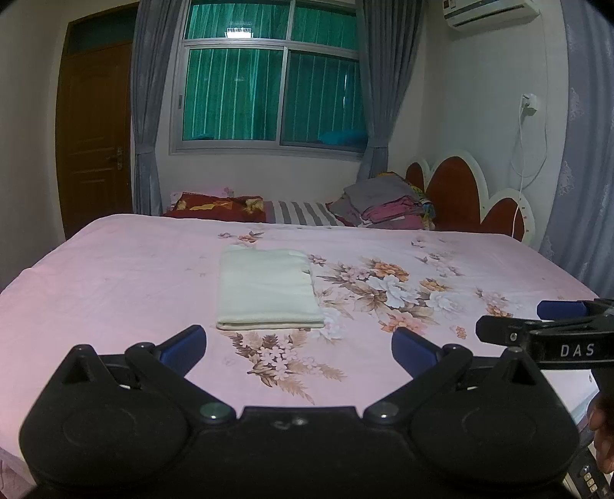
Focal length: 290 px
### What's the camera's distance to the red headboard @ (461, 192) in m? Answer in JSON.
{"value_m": 1.58}

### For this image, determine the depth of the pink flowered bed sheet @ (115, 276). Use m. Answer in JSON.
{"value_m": 0.51}

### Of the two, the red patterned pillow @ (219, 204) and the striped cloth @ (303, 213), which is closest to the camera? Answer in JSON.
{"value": "red patterned pillow"}

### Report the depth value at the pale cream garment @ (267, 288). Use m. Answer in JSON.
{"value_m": 0.56}

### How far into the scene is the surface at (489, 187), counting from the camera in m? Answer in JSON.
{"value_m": 1.37}

